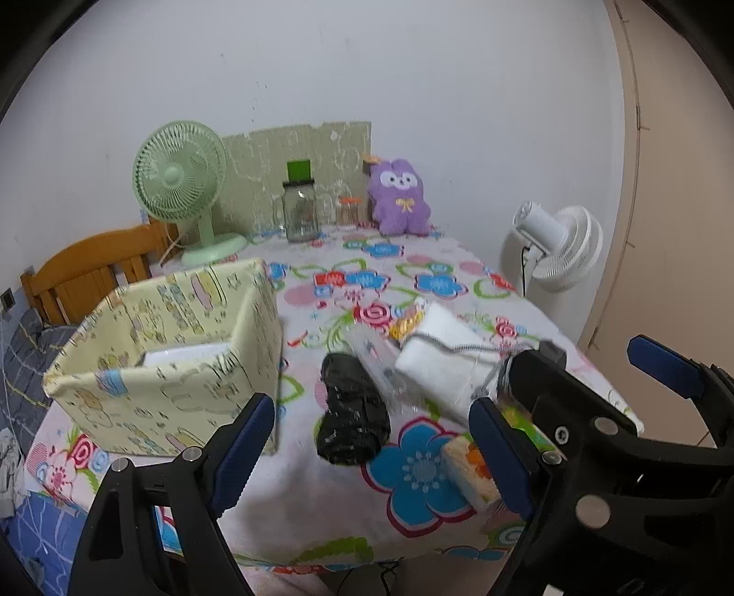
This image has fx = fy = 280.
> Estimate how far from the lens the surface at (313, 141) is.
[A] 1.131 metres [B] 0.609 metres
B
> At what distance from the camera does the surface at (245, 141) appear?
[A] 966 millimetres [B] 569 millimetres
B
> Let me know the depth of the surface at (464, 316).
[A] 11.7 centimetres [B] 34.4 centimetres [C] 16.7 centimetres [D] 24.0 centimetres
B
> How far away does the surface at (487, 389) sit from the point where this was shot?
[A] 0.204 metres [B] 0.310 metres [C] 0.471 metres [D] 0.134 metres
A
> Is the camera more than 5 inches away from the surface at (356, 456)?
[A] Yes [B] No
A
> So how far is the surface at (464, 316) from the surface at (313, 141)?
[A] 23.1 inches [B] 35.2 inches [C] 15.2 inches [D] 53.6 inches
A
